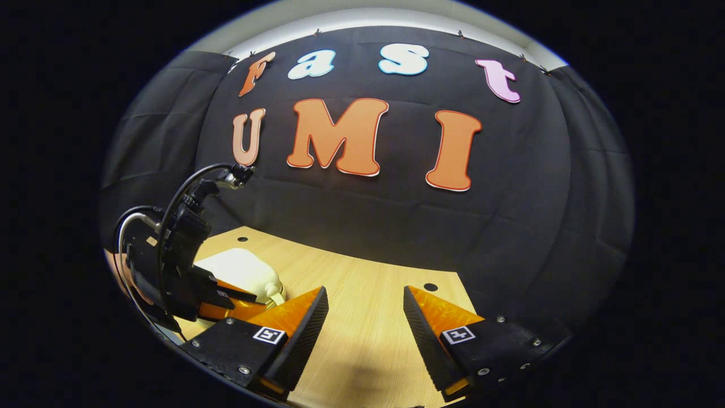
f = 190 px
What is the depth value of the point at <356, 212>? 634 mm
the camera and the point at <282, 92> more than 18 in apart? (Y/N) Y
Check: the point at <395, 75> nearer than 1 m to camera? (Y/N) Y
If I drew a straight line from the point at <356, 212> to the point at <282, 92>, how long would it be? 679 mm
